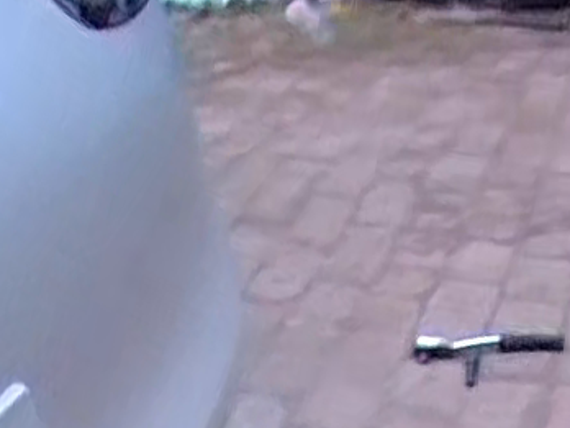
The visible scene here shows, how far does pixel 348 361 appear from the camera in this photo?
1475 millimetres

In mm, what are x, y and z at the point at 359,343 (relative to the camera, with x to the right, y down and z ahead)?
(120, 208, 1514)

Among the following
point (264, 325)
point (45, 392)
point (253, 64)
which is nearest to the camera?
point (45, 392)

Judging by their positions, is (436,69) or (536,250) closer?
(536,250)

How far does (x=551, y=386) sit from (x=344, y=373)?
12.14 inches

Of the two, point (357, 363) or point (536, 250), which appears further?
point (536, 250)

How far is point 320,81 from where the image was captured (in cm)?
216.8

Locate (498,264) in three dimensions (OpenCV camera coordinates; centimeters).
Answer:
(38.9, 9.2, 171.1)

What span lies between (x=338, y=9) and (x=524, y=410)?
1003mm

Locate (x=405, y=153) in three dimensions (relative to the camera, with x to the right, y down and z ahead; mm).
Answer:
(251, -126, 1973)

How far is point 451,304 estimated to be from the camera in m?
1.58

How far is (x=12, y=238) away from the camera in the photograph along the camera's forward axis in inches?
47.20

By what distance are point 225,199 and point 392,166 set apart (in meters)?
0.39

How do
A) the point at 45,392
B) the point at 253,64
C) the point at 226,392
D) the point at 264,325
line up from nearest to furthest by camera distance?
the point at 45,392, the point at 226,392, the point at 264,325, the point at 253,64

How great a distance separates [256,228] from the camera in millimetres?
1788

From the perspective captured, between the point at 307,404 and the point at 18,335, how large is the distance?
42.8cm

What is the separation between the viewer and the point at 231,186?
1.75 meters

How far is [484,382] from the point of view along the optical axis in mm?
1400

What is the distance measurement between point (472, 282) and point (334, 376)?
364mm

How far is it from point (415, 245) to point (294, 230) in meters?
0.23

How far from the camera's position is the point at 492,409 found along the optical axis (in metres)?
1.33

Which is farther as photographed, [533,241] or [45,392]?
[533,241]

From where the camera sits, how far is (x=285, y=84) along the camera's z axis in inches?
85.41
